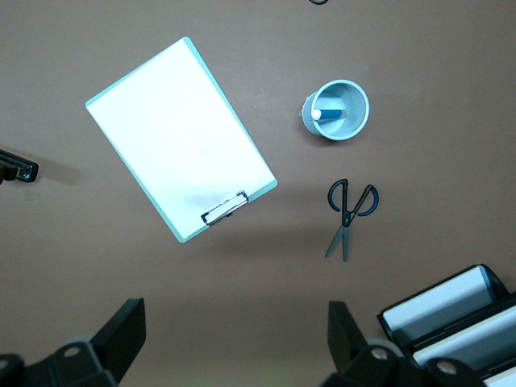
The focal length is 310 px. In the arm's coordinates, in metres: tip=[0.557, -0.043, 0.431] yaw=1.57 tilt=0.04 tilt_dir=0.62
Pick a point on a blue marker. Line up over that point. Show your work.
Blue marker: at (326, 114)
Spot straight below the gripper: (247, 193)
Error right in the picture ≈ 0.131 m
Error up in the picture ≈ 0.137 m
Picture right, in the arm's axes = (cos(yaw), sin(yaw)) = (cos(1.57), sin(1.57)) = (0.001, 1.000)
Picture up, in the arm's axes = (-sin(yaw), cos(yaw)) = (-1.000, 0.001)
Move = error right · picture right + error up · picture up = 0.131 · (0.001, 1.000) + 0.137 · (-1.000, 0.001) = (-0.137, 0.131) m
New position = tip + move = (0.557, -0.043) + (-0.137, 0.131) = (0.420, 0.088) m
Distance to move = √((-0.137)² + 0.131²) = 0.190 m
Lined up already (within 0.02 m)? 0.190 ≥ 0.02, so no
